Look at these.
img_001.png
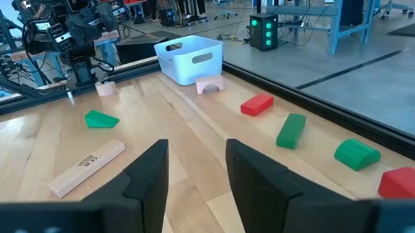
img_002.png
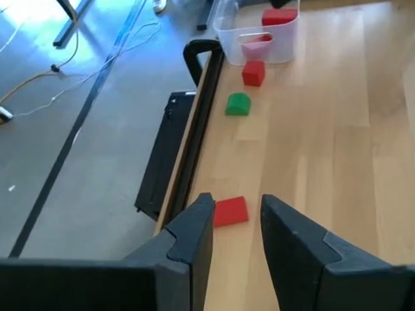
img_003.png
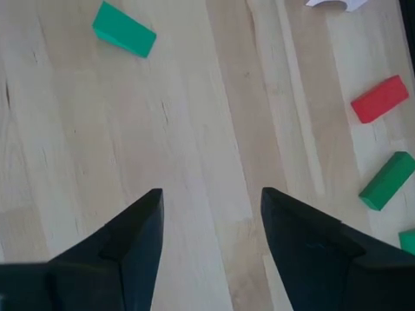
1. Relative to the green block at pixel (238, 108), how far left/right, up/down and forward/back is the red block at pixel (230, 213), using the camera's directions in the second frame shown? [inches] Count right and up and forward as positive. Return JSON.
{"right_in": -0.7, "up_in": -5.9, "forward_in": -3.3}
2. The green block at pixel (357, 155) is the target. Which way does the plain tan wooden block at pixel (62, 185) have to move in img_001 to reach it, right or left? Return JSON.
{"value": "right"}
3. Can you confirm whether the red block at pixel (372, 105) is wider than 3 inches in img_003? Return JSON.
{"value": false}
